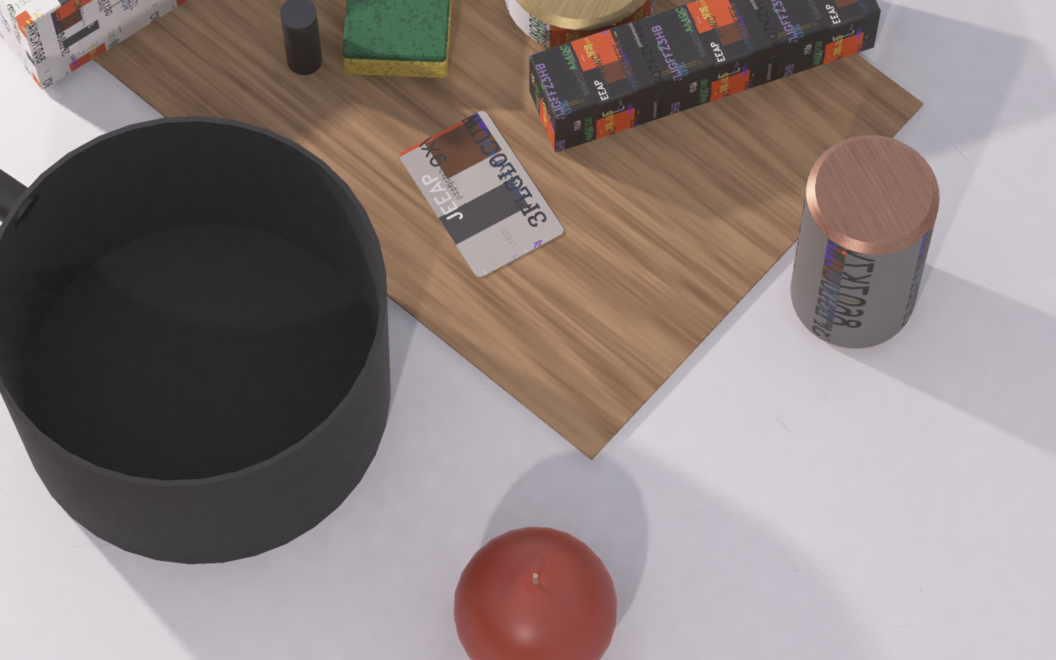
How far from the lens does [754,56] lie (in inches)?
69.08

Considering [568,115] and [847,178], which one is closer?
[847,178]

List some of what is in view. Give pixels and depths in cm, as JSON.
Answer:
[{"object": "cylinder", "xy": [301, 36], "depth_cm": 175.3}, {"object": "can", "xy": [863, 240], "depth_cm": 161.7}]

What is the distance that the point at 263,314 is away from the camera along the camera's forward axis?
5.681 feet

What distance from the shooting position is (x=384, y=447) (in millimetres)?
1705

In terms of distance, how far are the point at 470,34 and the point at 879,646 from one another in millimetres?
408

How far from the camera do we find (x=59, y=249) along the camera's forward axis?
170.3 cm

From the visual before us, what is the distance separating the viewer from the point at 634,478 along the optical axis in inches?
66.80

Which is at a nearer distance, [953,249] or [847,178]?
[847,178]

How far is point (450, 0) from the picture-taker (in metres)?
1.788

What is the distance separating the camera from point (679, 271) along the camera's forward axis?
1.742 metres

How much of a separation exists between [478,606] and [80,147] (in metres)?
0.305

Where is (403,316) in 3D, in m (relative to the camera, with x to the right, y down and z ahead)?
(-0.066, -0.007, 1.735)

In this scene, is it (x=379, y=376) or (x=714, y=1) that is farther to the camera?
(x=714, y=1)

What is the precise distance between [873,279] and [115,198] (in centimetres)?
39.2

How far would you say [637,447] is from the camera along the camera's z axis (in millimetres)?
1704

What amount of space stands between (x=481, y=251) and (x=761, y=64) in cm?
18.1

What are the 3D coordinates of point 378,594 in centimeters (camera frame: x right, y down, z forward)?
(-7.6, 13.4, 167.1)
